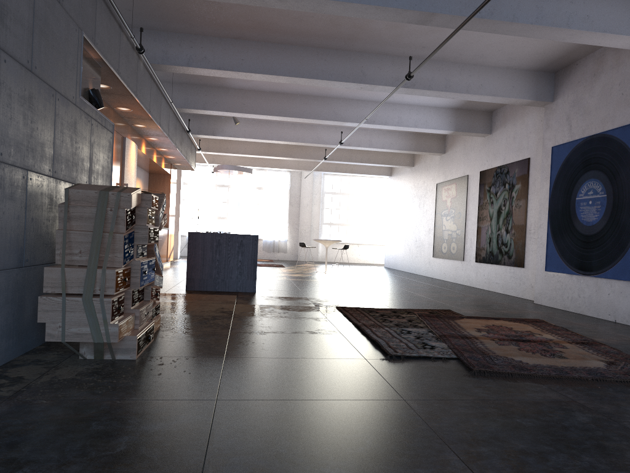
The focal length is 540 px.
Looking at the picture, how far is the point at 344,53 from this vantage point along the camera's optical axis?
28.6ft

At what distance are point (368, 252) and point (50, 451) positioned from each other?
70.6 ft

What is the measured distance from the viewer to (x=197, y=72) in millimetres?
8570

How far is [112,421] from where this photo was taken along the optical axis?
2658 millimetres

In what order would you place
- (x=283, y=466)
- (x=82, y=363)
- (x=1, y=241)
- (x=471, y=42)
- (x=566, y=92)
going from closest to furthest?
1. (x=283, y=466)
2. (x=1, y=241)
3. (x=82, y=363)
4. (x=471, y=42)
5. (x=566, y=92)

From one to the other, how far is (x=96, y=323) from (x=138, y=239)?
89 centimetres

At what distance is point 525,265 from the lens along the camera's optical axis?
1044 centimetres

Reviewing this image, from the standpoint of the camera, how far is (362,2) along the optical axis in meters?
5.82

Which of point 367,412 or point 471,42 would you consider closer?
point 367,412

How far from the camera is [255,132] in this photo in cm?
1422

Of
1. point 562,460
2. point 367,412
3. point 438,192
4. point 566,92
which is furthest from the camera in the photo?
point 438,192

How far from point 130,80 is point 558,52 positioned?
246 inches

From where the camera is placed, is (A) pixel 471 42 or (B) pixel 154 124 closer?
(A) pixel 471 42

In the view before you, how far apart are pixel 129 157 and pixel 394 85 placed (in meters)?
4.52

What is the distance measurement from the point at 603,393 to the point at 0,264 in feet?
13.3

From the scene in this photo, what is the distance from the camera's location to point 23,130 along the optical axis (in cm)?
379

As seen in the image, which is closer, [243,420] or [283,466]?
[283,466]

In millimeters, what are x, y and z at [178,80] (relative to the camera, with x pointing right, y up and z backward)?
(-3210, 3351, -10914)

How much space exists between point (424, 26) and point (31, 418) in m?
6.86

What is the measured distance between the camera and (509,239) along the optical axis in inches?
438

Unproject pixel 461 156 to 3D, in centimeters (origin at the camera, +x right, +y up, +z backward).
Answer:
(313, 234, -1389)

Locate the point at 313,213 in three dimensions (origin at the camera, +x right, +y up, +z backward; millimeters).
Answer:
(-1048, 1479, -23038)

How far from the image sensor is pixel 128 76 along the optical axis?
685cm
